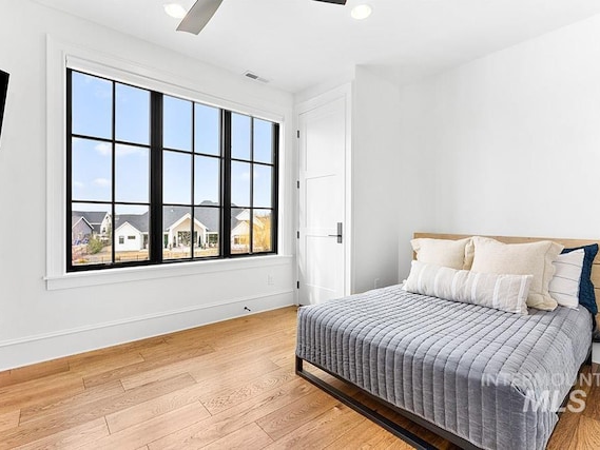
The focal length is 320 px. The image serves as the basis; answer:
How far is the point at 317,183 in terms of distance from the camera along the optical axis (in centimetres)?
364

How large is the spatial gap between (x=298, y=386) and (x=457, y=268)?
59.3 inches

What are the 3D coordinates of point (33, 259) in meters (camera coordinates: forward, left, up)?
(2.33, 1.94, -0.25)

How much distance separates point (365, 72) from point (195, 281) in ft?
8.95

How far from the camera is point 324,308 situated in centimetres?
218

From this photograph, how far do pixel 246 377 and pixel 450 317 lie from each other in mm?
1390

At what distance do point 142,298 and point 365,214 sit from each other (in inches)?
89.3

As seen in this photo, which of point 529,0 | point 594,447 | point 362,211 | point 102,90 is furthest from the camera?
point 362,211

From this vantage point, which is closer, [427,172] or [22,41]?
[22,41]

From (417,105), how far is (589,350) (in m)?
2.64

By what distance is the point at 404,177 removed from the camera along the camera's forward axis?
3649 millimetres

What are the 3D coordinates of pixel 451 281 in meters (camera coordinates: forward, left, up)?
(2.33, -1.10, -0.41)

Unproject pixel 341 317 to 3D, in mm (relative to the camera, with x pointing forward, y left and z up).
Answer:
(2016, -257, -581)

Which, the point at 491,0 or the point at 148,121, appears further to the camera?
the point at 148,121

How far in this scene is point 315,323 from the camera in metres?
2.09

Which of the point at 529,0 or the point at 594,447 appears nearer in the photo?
the point at 594,447

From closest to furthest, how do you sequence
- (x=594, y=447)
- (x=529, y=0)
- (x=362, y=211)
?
(x=594, y=447) → (x=529, y=0) → (x=362, y=211)

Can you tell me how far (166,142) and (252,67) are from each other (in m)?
1.16

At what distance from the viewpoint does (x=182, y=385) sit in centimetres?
208

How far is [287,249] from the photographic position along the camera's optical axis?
12.8 ft

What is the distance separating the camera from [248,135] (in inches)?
144

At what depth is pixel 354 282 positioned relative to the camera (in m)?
3.28

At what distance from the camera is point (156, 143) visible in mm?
2988
